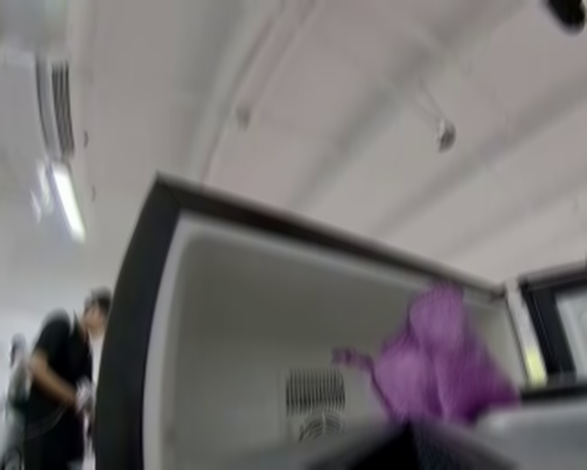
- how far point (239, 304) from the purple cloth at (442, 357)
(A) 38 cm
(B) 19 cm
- B
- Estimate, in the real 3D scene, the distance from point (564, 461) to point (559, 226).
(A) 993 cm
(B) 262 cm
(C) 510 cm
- C
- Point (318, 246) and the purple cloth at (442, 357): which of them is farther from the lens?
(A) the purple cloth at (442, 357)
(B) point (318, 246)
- B
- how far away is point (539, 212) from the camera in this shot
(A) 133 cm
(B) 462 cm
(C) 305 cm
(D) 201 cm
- C
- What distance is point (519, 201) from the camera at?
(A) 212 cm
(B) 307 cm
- B
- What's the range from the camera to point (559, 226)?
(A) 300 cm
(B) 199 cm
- A
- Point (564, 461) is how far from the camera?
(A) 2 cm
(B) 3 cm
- B
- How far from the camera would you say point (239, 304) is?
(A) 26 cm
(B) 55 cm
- A
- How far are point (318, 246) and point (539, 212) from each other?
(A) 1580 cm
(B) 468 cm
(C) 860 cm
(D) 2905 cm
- B
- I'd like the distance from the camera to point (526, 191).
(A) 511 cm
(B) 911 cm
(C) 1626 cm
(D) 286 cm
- D
